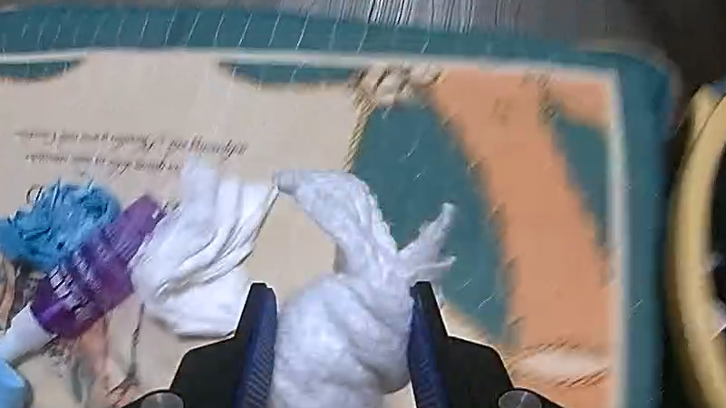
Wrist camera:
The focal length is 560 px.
Input: xyz of the purple bottle relative to the camera, in millimetres, axes x right, y down, z forward.
Output: (-128, 58, 255)
Input: What are the coordinates, in millimetres, of the white tissue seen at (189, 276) in a camera-centered frame with axes x right, y down, z forward?
Output: (-75, 53, 262)
